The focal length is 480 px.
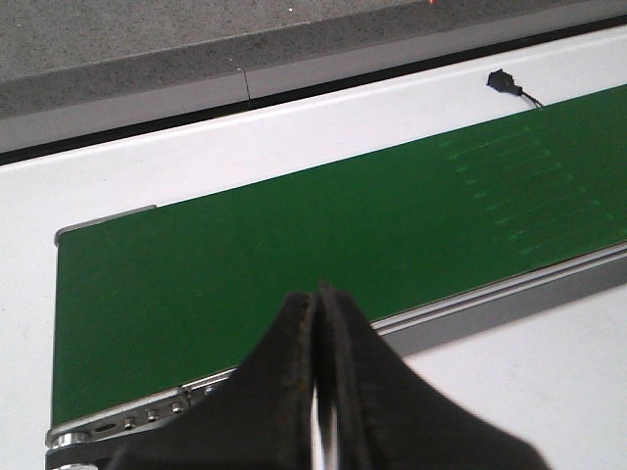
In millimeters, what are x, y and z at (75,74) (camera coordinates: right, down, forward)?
(-234, -136, 476)

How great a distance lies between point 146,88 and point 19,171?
16.4 cm

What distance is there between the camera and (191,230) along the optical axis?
0.37 m

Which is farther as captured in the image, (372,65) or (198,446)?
(372,65)

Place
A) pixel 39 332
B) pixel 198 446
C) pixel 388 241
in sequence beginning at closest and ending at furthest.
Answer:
pixel 198 446
pixel 388 241
pixel 39 332

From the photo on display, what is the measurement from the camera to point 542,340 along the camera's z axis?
36.6 centimetres

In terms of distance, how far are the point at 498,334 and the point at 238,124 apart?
34.7 centimetres

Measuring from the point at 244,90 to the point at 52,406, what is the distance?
1.228 feet

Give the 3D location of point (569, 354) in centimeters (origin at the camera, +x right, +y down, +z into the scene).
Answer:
(18.9, 10.5, 35.8)

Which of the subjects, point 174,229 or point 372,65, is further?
point 372,65

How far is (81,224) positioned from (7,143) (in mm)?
223

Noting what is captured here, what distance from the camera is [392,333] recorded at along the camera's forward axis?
32.9cm

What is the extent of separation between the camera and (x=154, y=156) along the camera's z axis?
522 millimetres

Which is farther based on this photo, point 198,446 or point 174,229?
point 174,229

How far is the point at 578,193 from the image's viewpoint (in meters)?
0.37

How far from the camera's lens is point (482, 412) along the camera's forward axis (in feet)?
1.11

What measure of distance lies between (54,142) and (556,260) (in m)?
0.51

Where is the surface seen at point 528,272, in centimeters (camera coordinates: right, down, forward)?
(14.5, 4.0, 32.7)

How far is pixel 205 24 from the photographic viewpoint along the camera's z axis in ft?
1.66

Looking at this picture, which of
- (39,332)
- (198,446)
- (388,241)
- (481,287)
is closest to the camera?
(198,446)

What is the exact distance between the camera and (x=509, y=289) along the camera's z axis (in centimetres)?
33.0

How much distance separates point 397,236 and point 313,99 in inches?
10.73

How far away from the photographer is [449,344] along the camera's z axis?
1.210ft
